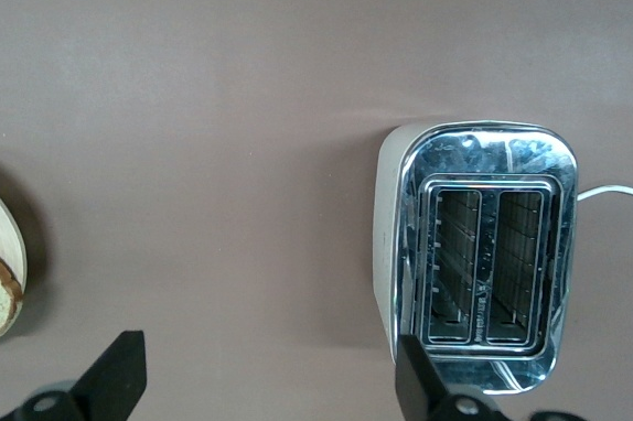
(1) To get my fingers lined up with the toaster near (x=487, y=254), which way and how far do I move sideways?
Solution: Right by 17.2 cm.
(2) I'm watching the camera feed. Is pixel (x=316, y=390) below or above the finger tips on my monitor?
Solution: Below.
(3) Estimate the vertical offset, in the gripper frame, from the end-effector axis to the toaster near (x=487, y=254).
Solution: Down by 2.0 cm.
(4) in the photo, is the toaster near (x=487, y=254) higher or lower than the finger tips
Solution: Higher.
